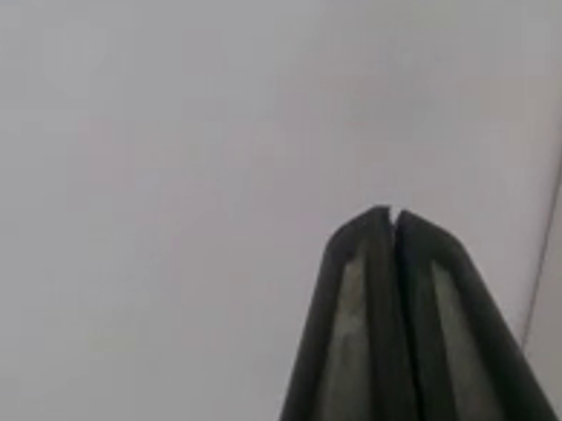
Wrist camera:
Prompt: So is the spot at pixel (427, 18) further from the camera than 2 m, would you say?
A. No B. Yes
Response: A. No

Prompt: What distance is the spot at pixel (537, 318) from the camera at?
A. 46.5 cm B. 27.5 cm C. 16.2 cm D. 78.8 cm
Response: D. 78.8 cm

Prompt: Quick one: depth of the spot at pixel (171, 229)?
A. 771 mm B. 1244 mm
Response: A. 771 mm

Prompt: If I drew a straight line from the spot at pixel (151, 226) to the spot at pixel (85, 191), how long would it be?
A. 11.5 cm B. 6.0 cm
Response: B. 6.0 cm

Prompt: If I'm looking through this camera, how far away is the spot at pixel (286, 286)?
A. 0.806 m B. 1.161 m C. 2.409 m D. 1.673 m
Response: A. 0.806 m

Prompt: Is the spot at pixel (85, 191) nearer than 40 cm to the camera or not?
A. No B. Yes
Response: A. No

